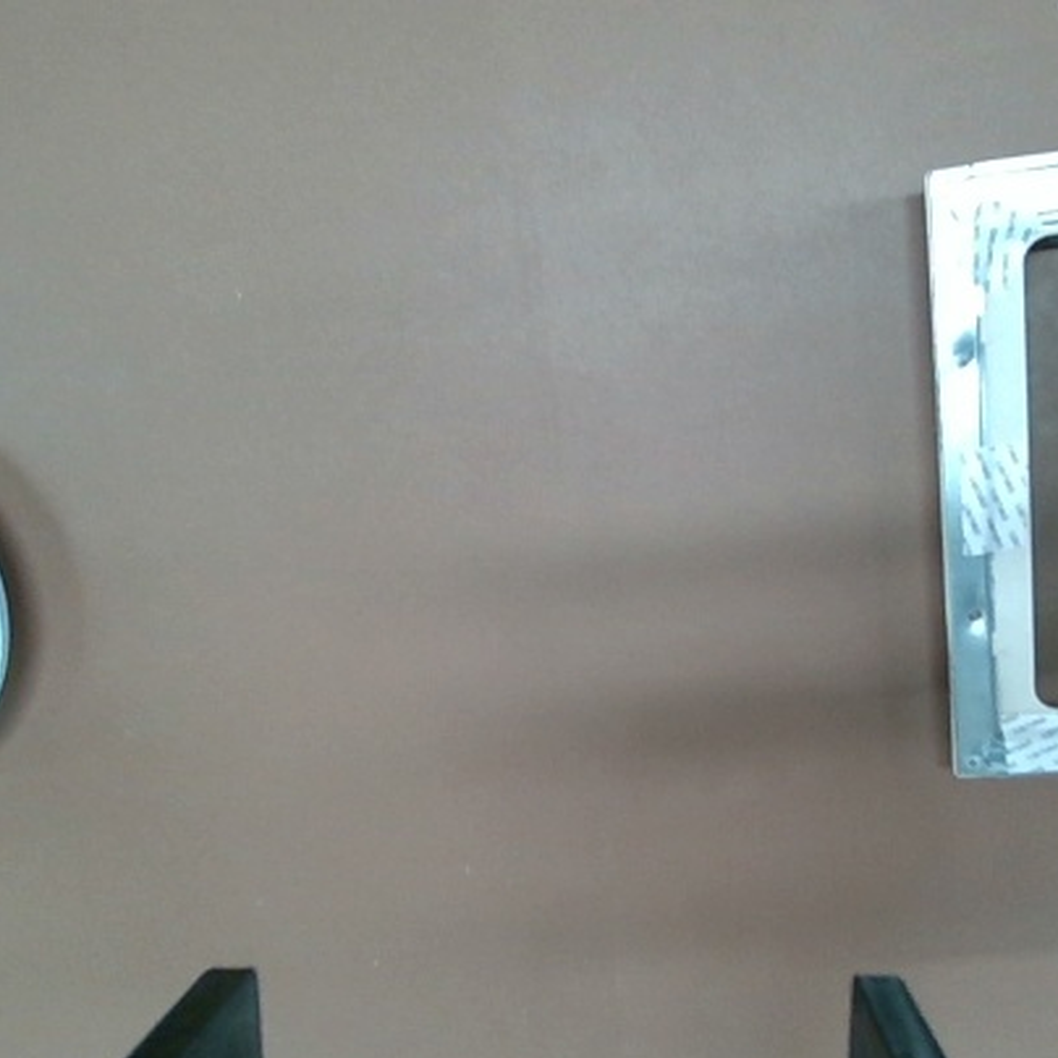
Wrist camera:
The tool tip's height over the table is 392 millimetres.
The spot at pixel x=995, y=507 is 33 millimetres above the table.
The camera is 528 millimetres above the table.
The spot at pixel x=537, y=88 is 0 millimetres above the table.
